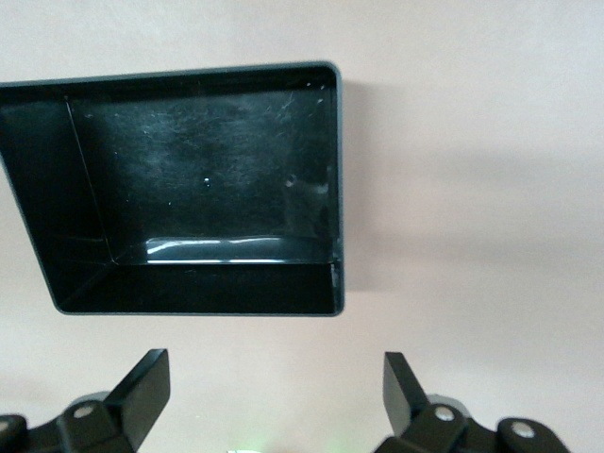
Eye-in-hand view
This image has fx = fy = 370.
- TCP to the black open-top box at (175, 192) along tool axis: 28.2 cm.
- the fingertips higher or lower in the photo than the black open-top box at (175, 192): Lower.
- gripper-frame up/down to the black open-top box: Up: 6.9 cm.
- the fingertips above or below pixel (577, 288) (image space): Below.
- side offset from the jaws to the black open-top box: Left: 14.1 cm.
